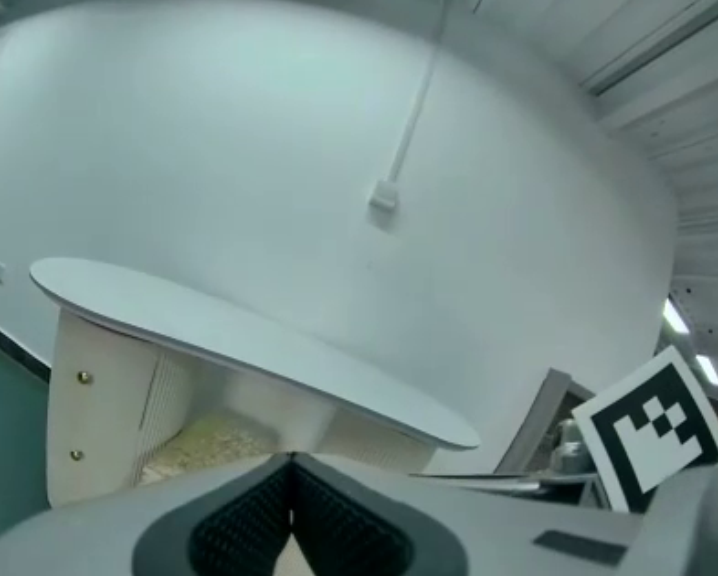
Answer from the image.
| camera-to-pixel <86, 302> distance (centimeters) | 31 |
| camera-to-pixel <172, 291> distance (centimeters) | 67 |
| camera-to-pixel <422, 320> distance (centimeters) | 106 |
| camera-to-pixel <399, 238> distance (centimeters) | 104 |
